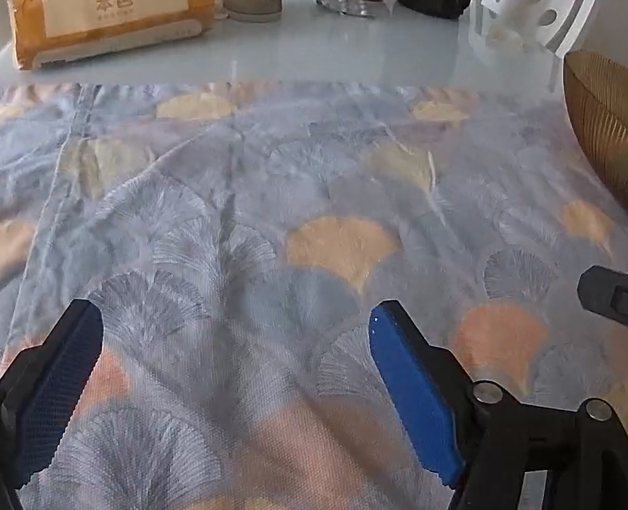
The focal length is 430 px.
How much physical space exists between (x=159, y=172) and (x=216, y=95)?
9.6 cm

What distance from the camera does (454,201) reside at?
248mm

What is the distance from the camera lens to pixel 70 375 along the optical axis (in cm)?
8.6

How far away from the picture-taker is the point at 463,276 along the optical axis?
209 mm

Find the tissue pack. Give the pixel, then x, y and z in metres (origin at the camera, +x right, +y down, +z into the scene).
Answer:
(112, 5), at (-0.168, -0.213, 0.288)

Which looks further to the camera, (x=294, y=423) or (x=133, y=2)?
(x=133, y=2)

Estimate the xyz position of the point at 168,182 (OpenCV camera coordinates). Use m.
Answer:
(-0.077, -0.038, 0.215)

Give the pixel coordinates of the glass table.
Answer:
(305,56)

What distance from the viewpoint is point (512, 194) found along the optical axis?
0.26 metres

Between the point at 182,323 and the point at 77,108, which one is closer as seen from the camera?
the point at 182,323

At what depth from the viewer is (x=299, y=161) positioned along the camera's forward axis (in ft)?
0.81

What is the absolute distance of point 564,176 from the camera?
0.966ft

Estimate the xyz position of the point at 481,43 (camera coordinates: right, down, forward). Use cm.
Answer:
(24.3, -27.5, 50.0)

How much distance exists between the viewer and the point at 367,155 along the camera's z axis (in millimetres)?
263

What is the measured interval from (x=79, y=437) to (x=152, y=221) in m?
0.11

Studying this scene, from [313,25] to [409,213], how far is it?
30.8cm

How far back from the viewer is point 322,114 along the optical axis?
28.8cm

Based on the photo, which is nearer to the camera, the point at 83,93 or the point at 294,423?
the point at 294,423

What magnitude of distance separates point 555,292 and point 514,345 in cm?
5.2
